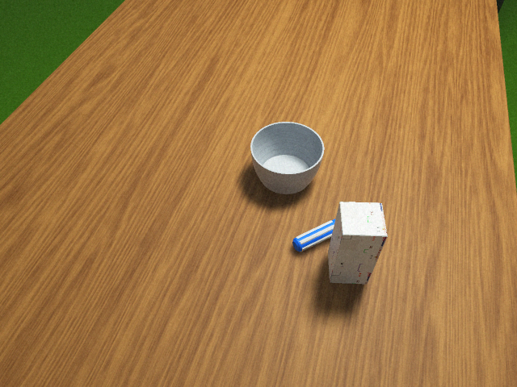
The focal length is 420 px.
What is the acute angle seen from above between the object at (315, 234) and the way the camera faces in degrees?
Approx. 62 deg
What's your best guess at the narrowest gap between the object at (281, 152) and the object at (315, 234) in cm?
Approx. 6.7 centimetres
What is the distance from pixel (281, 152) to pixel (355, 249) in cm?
Approx. 25.7 centimetres
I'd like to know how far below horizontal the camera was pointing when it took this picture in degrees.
Approx. 51 deg
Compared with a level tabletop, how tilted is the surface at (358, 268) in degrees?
Approx. 90 deg
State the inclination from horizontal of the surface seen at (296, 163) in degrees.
Approx. 1 deg
